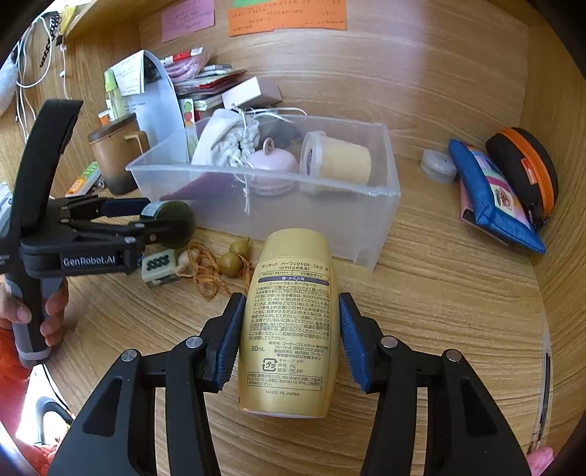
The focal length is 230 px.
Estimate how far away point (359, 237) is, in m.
0.162
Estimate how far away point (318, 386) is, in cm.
7.6
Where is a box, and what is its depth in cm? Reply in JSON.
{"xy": [366, 219], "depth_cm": 14.6}
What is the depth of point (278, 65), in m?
0.295
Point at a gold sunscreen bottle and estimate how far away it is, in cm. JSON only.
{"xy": [289, 318], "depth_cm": 9.1}
